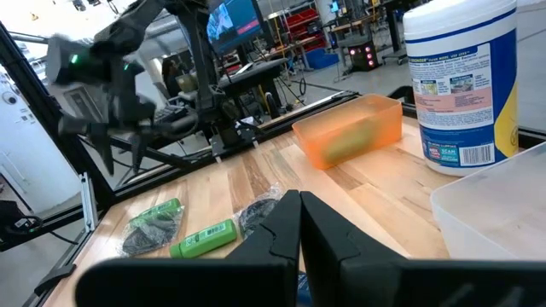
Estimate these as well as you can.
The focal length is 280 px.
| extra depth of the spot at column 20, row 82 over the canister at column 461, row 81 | 29 cm |
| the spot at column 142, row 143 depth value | 51 cm |
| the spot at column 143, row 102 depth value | 49 cm |
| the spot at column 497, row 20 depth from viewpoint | 27 cm |
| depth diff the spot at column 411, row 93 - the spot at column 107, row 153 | 16 cm |
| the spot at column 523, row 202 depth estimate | 29 cm |
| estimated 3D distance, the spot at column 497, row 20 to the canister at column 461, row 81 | 6 cm |
